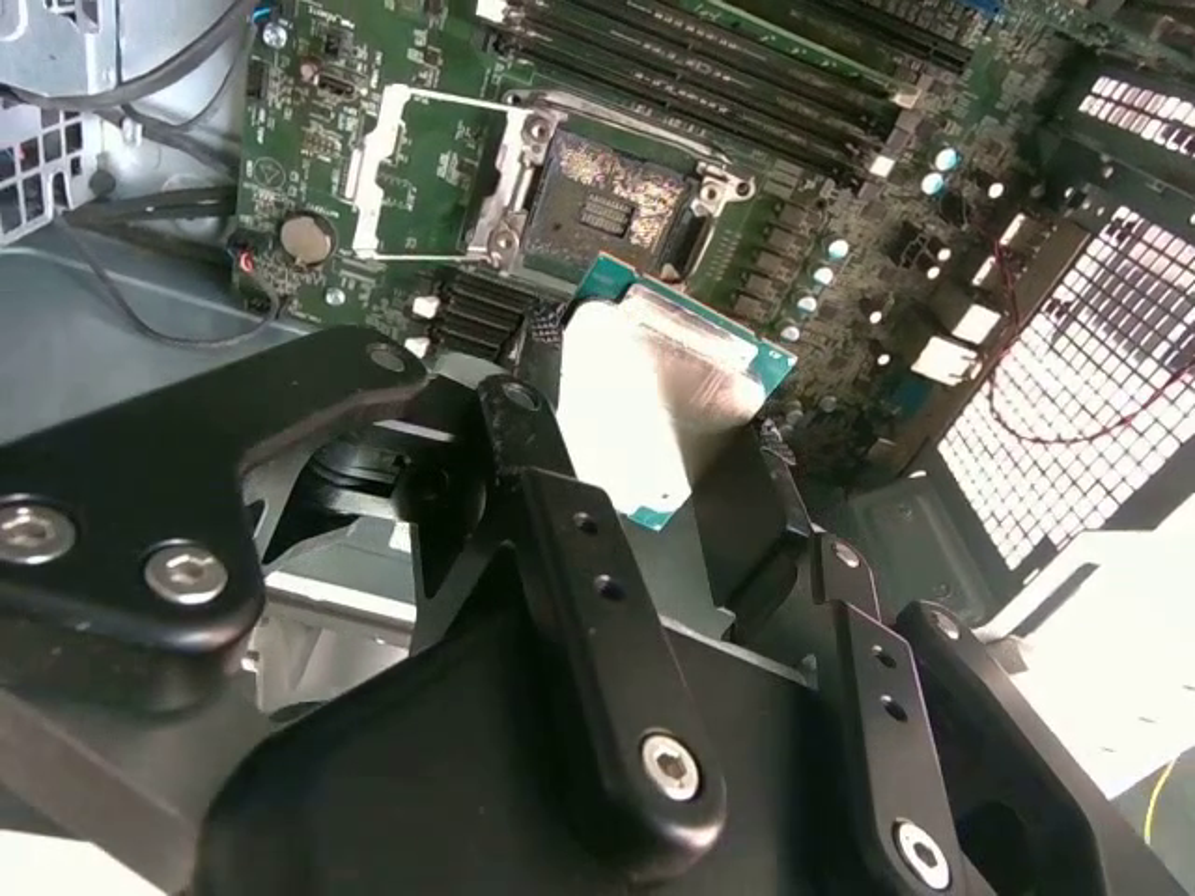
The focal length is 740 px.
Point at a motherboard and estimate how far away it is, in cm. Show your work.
Pixel: (815, 167)
Endpoints: (234, 240), (1042, 240)
Apparent span = 1042 - 234 = 808 px
Real span ~ 31.8 cm
Distance = focal length * real span / apparent span = 740 * 31.8 / 808 = 29.1 cm
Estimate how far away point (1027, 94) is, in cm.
26.9
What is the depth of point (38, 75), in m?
0.198
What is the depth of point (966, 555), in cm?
27.5
